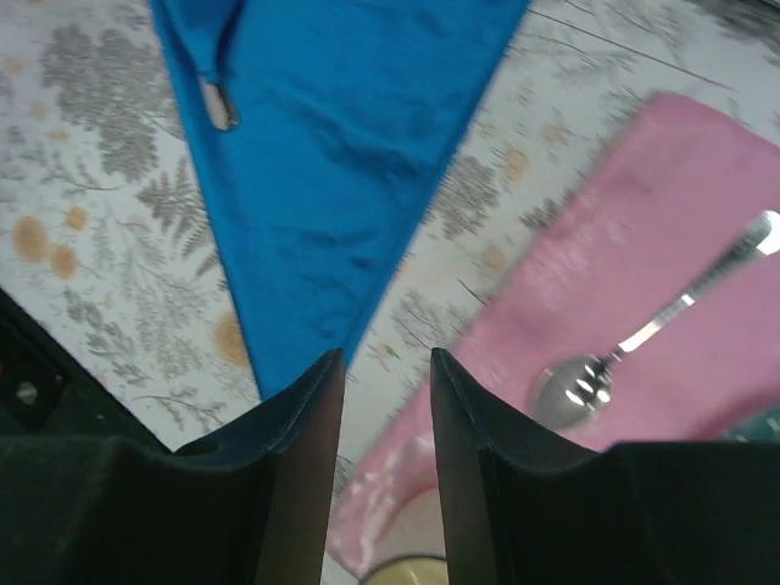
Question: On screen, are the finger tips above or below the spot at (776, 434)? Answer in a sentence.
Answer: The finger tips appear above the spot at (776, 434) in the photo.

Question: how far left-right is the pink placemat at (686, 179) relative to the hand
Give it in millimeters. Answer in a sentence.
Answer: The left/right gap between the gripper fingers and the pink placemat at (686, 179) measures 158 mm right.

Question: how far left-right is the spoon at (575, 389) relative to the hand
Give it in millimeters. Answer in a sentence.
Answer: The left/right gap between the gripper fingers and the spoon at (575, 389) measures 106 mm right.

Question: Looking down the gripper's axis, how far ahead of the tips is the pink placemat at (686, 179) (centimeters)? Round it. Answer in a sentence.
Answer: The gripper's remaining advance to be level with the pink placemat at (686, 179) is 13 cm.

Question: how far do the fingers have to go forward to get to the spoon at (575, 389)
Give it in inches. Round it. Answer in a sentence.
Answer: Counting only the direction the gripper points, the spoon at (575, 389) is ahead of the jaw tips by 2 in.

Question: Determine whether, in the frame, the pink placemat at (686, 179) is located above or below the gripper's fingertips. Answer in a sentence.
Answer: In the frame, the pink placemat at (686, 179) is above the gripper's fingertips.

